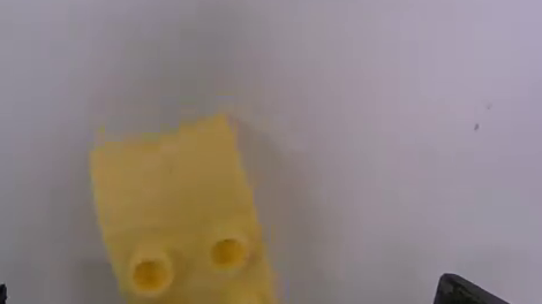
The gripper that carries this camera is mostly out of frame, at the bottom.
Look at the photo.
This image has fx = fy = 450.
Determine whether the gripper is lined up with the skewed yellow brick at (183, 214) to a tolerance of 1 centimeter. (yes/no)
No

